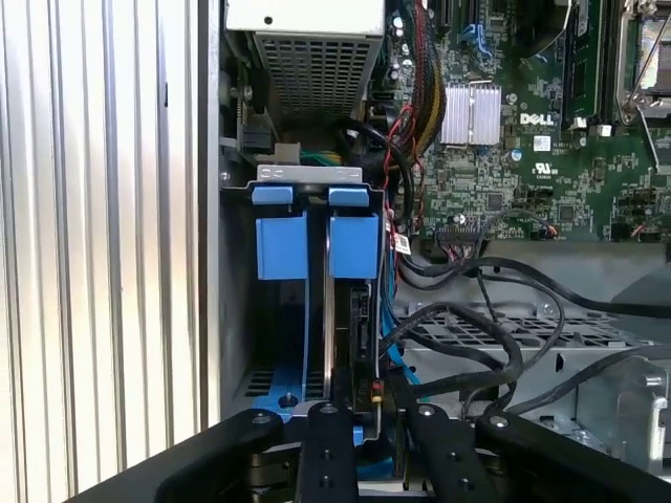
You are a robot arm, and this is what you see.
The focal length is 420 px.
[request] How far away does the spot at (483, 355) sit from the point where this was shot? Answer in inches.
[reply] 9.0 inches
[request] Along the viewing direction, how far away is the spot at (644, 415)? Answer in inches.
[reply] 7.5 inches
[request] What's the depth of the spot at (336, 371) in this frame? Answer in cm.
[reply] 18.6 centimetres
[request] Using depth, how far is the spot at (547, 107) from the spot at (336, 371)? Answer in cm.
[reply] 26.5 centimetres
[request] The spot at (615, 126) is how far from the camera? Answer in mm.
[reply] 302 millimetres
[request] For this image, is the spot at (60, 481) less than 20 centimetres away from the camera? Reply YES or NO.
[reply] NO
